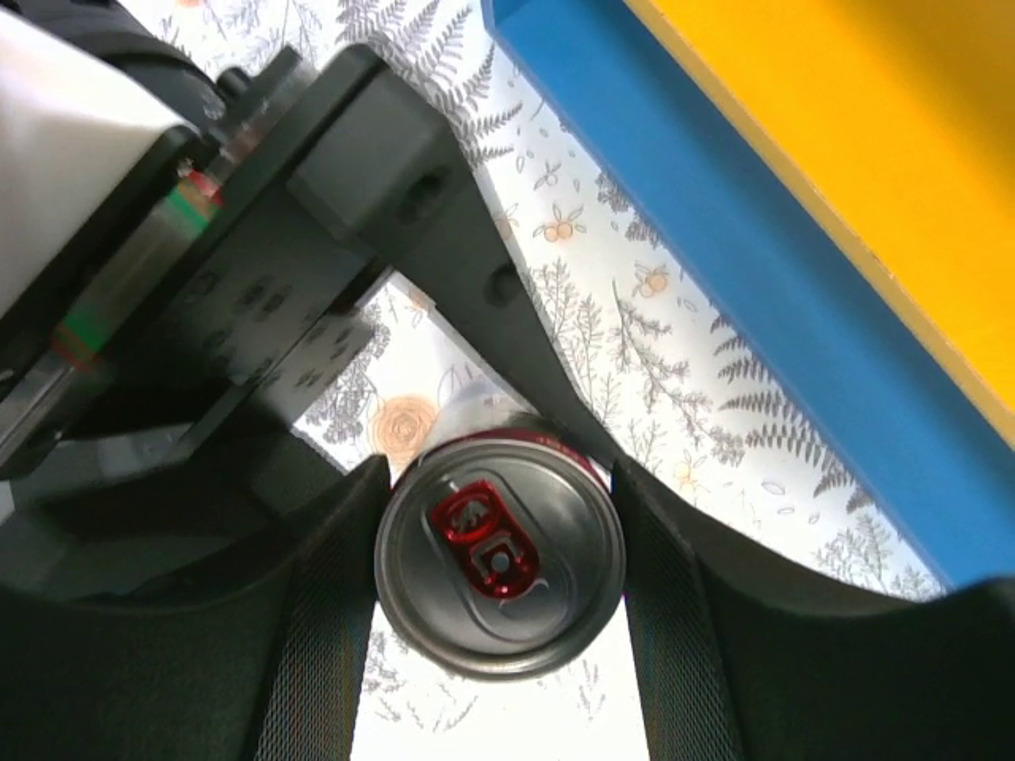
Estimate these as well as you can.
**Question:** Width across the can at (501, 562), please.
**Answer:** 5.1 cm

